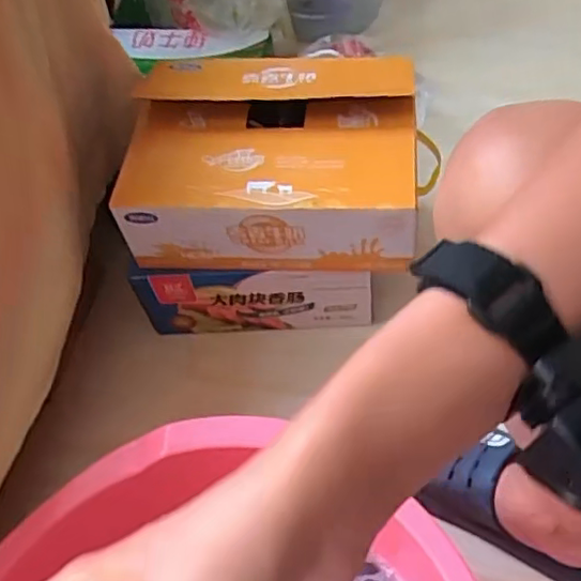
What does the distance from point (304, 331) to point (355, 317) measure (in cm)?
7.5

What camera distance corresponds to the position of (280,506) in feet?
0.678

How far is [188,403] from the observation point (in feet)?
2.912

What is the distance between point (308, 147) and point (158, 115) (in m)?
0.192

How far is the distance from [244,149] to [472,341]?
0.614 m

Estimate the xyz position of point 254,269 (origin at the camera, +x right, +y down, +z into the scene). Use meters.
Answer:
(-0.044, -0.026, 0.828)

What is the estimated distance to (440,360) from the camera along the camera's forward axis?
0.224 m

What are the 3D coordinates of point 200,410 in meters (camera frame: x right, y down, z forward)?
(-0.118, 0.160, 0.883)

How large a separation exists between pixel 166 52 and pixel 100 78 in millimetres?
373

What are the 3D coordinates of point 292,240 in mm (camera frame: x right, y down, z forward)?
(4, -58, 775)

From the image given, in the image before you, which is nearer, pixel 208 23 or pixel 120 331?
pixel 120 331

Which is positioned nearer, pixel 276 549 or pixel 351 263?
pixel 276 549

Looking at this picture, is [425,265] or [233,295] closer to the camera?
[425,265]

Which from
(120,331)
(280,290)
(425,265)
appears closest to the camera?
(425,265)

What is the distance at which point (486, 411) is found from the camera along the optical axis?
237mm

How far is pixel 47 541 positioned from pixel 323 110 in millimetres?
549

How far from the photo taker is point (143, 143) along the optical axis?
2.720 feet

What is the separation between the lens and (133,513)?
1.951ft

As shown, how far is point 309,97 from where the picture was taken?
0.797m

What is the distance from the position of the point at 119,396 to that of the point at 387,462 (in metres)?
0.739

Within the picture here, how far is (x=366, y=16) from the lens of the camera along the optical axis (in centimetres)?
133.9

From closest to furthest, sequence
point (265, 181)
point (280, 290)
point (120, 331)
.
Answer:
point (265, 181) < point (280, 290) < point (120, 331)

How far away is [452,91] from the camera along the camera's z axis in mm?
1207
